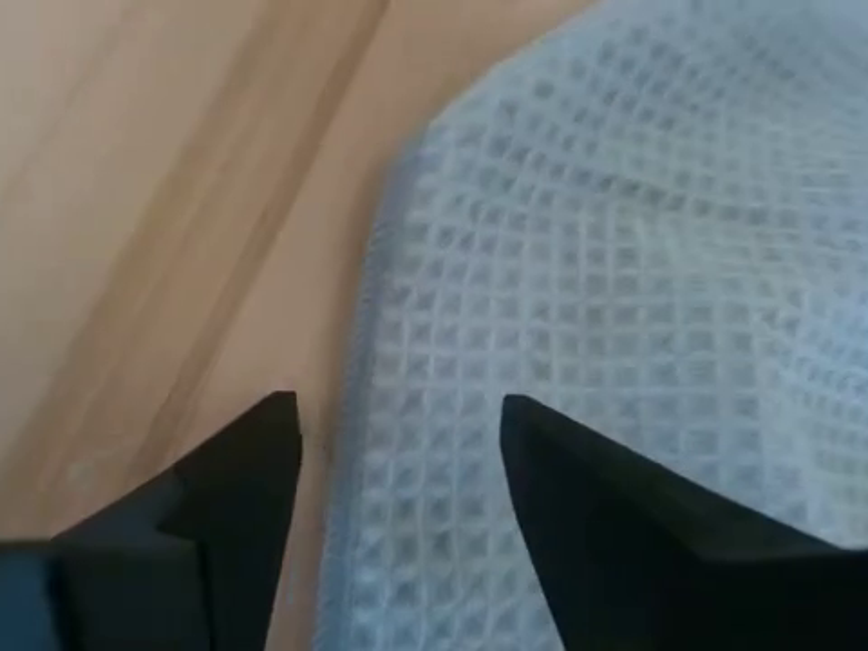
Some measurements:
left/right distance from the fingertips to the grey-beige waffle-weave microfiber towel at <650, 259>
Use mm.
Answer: right by 56 mm
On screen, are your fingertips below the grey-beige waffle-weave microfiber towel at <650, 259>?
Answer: yes
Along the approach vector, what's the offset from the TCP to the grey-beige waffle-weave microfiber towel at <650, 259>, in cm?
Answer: 3.5 cm
